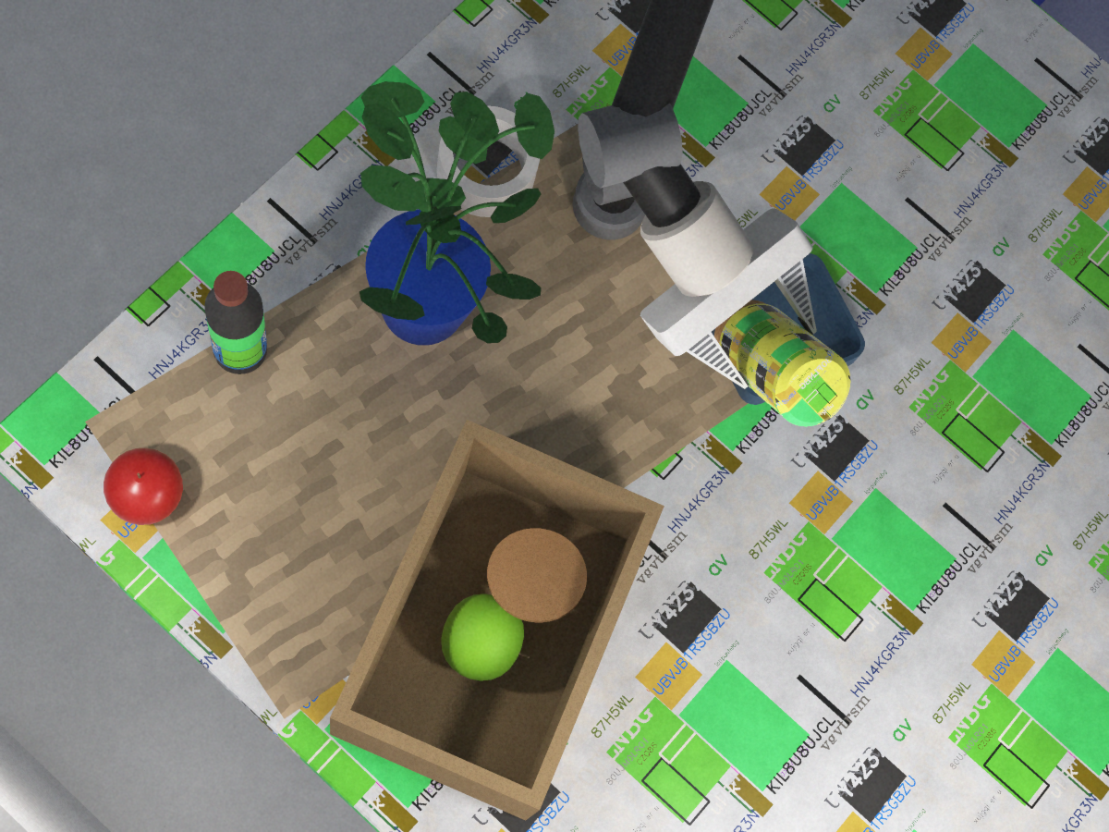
the bottle at (236, 324) depth estimate = 1.61m
the coaster at (537, 575) distance from lens = 1.63m
Euclidean the surface at (703, 236)–the coaster at (537, 575) = 0.42m
closer to camera (the jar at (785, 363) vs the surface at (254, 813)) = the jar at (785, 363)
the surface at (393, 734) depth = 1.53m
the surface at (558, 685) distance from lens = 1.67m
line length the bottle at (236, 324) to the jar at (785, 363) = 0.52m
the surface at (747, 158) ↔ the surface at (558, 685) distance = 0.60m
